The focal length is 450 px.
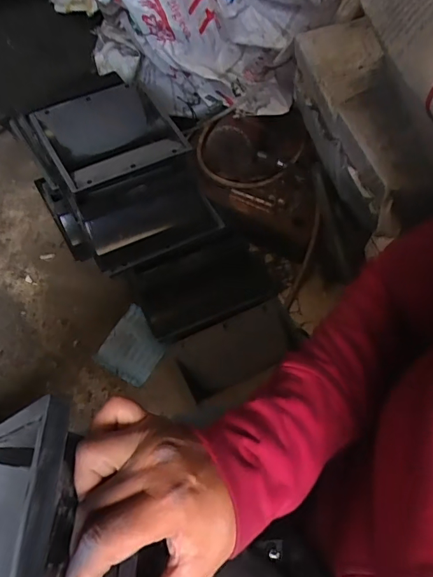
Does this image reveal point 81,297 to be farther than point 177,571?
Yes

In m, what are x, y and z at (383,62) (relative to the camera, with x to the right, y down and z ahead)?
(0.280, -0.378, 0.755)

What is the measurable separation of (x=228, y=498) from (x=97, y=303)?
0.742m

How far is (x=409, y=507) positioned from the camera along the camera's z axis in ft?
0.707

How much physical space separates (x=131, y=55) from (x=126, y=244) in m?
0.566

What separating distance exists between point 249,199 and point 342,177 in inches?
8.65

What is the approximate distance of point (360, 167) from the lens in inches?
29.24

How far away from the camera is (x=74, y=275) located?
965mm

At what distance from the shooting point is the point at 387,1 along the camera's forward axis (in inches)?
22.04

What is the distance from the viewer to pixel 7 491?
30.7 centimetres

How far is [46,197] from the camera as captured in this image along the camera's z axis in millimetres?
946

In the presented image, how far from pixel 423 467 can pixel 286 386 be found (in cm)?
11.2

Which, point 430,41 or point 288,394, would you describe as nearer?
point 288,394

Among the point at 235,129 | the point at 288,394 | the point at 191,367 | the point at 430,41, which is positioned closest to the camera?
the point at 288,394

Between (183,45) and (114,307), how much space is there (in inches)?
21.96

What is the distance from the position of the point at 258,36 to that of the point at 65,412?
92.9 cm

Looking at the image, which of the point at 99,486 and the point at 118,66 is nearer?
the point at 99,486

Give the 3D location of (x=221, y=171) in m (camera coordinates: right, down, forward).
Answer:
(0.011, -0.260, 1.004)

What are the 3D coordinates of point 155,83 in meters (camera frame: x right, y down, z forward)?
(-0.162, -0.544, 1.197)

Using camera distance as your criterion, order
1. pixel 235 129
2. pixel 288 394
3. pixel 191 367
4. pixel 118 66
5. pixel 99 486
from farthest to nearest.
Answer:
pixel 118 66, pixel 235 129, pixel 191 367, pixel 288 394, pixel 99 486

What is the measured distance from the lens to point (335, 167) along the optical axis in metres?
0.832

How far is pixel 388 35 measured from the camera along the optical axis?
54.6cm

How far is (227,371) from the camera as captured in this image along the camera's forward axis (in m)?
0.842
